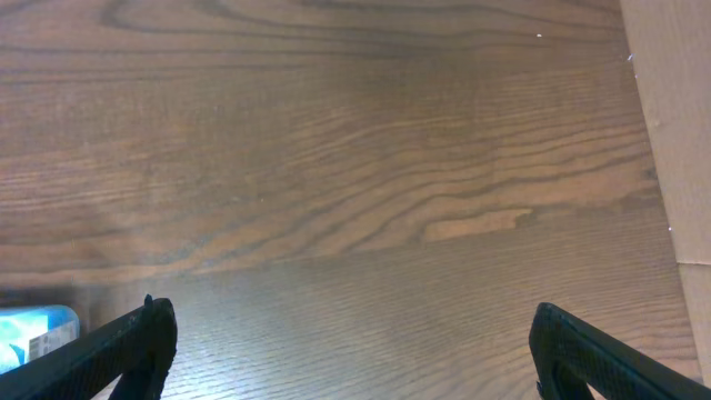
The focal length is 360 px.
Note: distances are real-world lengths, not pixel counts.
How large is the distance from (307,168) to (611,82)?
34.8cm

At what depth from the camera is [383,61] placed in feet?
1.219

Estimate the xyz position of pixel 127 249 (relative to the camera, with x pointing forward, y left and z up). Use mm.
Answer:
(328, 206, -47)

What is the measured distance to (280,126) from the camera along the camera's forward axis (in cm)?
35.4

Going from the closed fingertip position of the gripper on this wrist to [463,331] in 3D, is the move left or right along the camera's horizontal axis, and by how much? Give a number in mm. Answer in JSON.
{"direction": "right", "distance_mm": 108}

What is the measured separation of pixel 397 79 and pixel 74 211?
1.089 ft

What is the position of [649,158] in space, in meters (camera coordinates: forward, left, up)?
(0.389, -0.324, 0.044)

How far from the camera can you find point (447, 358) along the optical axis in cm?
34.4

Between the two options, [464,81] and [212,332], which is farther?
[464,81]

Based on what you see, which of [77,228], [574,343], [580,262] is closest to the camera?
[574,343]

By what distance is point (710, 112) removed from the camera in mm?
342

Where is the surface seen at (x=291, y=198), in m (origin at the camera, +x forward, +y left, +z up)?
(0.347, 0.058, 0.000)

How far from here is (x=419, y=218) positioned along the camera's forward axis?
0.357 meters

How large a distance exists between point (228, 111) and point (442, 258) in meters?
0.254

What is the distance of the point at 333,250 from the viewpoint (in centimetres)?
34.5

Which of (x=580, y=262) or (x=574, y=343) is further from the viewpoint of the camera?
(x=580, y=262)

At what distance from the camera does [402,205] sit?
357 millimetres

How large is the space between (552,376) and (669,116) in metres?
0.424

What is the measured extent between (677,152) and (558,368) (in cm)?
41.6

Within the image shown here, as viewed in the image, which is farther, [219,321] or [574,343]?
[219,321]

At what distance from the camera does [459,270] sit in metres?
0.355

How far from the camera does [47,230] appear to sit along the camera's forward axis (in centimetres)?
32.3

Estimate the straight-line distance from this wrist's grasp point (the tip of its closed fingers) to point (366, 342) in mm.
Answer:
264

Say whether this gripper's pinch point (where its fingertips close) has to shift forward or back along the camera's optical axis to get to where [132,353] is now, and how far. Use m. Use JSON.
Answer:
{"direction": "back", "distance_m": 0.017}

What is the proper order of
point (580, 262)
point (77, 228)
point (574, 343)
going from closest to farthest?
point (574, 343) < point (77, 228) < point (580, 262)

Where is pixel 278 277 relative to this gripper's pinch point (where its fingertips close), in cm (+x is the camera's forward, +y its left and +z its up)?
(24.3, 6.9, -3.9)

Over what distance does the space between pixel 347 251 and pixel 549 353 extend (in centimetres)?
26.5
